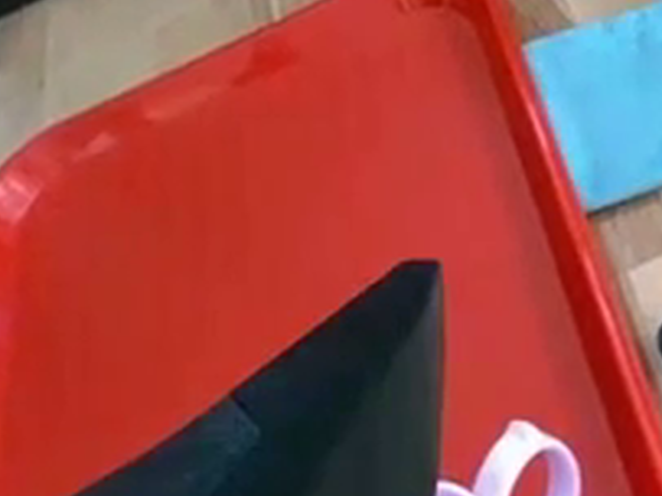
Is it the case that the spot at pixel (x=187, y=138) lies farther from the camera than the spot at pixel (x=657, y=487)?
A. No
B. Yes
B
What's the camera depth reading for the spot at pixel (x=63, y=448)?
A. 31.7 centimeters
B. 57.1 centimeters
C. 17.6 centimeters
D. 102.9 centimeters
B
Who is nearer to the camera, the spot at pixel (x=216, y=24) or the spot at pixel (x=167, y=314)?
A. the spot at pixel (x=216, y=24)
B. the spot at pixel (x=167, y=314)
B
the depth at the spot at pixel (x=109, y=112)?
A. 104.4 centimeters
B. 159.2 centimeters
C. 68.4 centimeters
D. 242.7 centimeters
C
Estimate the camera's range to the spot at pixel (x=591, y=386).
A. 79.0 centimeters
B. 44.4 centimeters
C. 14.0 centimeters
D. 25.0 centimeters
B
